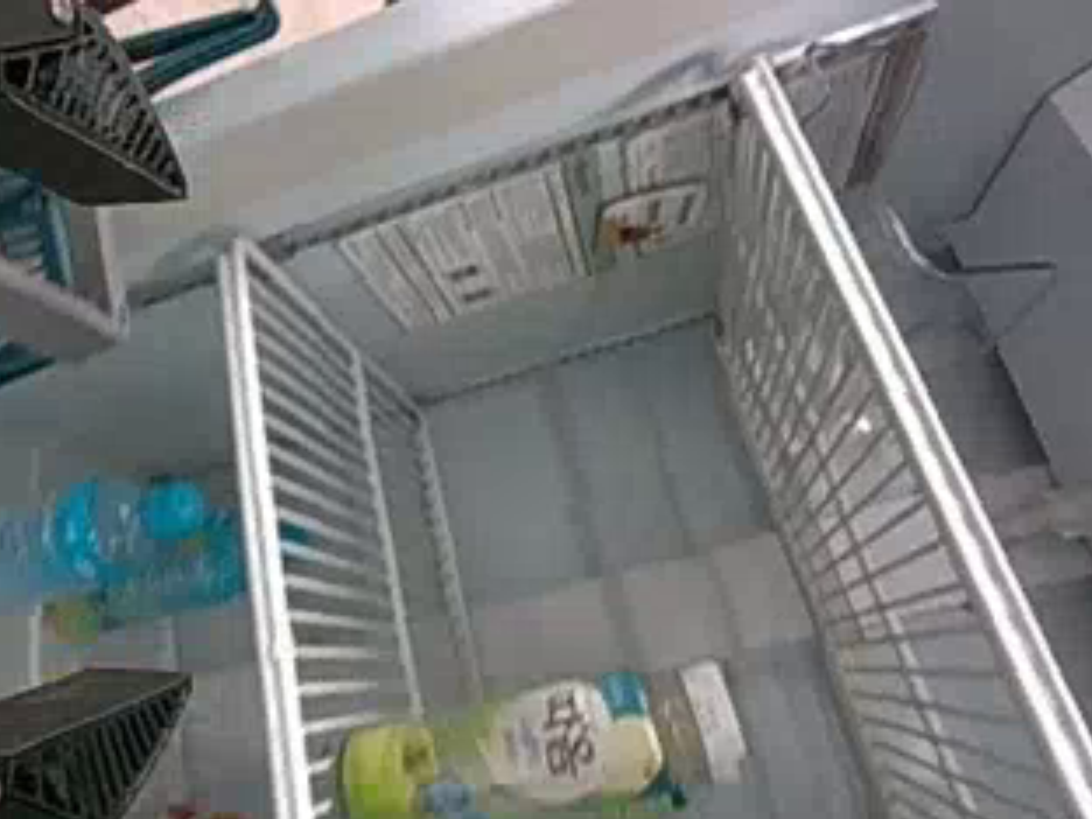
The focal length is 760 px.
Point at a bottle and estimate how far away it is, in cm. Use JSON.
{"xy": [19, 558], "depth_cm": 41.4}
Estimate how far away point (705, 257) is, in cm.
55.7
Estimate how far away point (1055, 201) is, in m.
0.475
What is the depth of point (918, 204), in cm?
54.9
